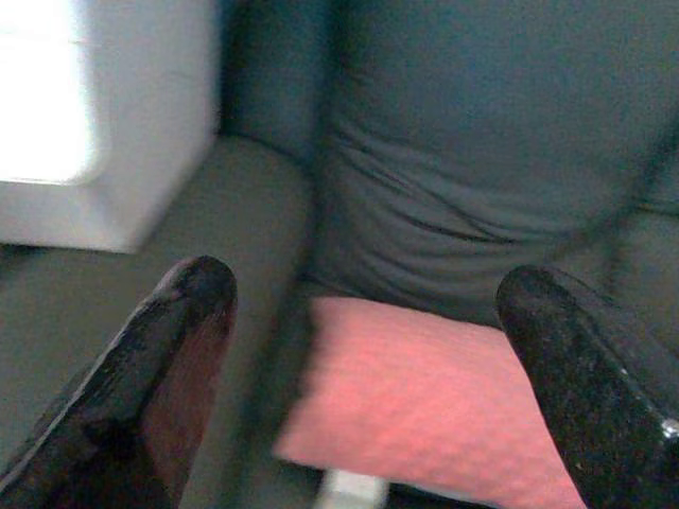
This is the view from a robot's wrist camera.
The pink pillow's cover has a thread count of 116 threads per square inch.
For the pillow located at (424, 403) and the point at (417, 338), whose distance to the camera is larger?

That's the point at (417, 338).

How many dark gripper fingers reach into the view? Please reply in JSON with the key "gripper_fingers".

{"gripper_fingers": 2}

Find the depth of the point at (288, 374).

That's 47.2 cm.

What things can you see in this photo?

I can see a dark sofa, a pink pillow, a white boxy object, a small white object partly under the pillow, and the dark fingers of a gripper.

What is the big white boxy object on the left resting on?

It is resting on the arm of the dark sofa.

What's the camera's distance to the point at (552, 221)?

The point at (552, 221) sits about 60.0 cm away.

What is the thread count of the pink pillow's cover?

The pink pillow's cover has a thread count of 116 threads per square inch.

